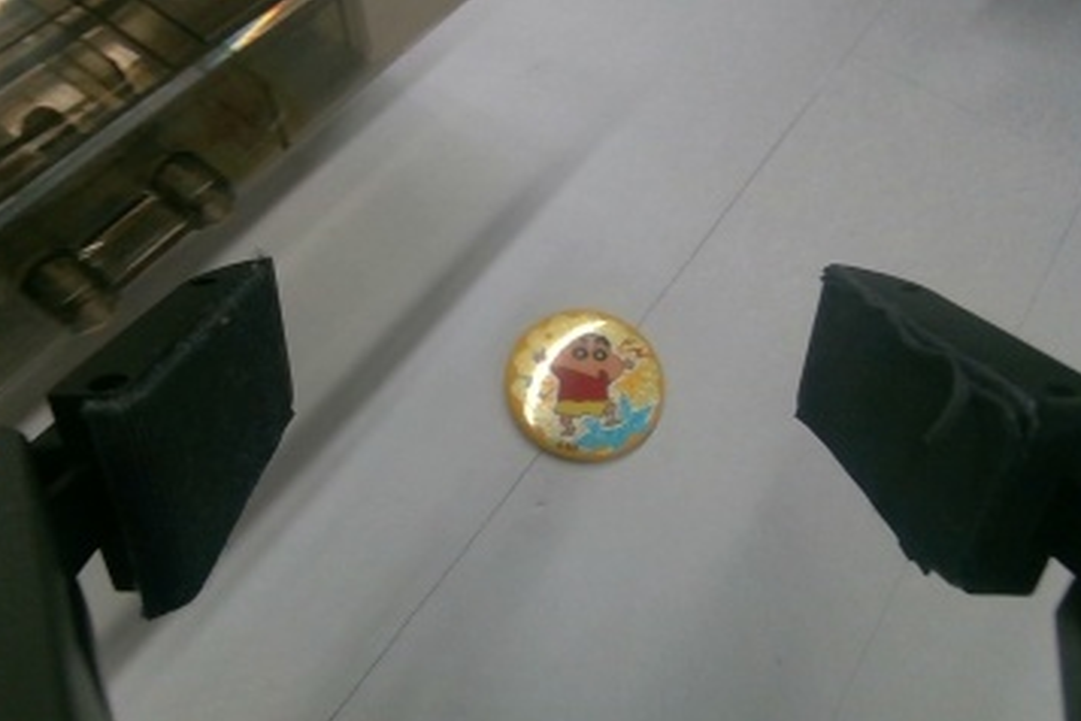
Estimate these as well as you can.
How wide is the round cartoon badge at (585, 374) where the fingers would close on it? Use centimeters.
4.3 centimeters.

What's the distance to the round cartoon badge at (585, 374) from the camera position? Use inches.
7.2 inches.

